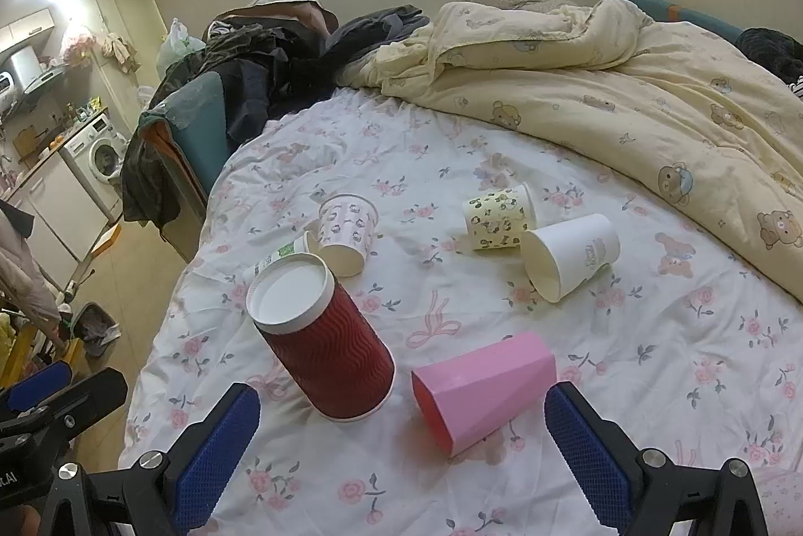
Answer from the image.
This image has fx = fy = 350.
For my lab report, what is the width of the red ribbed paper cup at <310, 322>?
6.3 centimetres
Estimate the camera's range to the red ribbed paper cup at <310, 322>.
19.9 centimetres
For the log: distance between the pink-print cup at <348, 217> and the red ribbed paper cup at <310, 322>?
18.7 centimetres
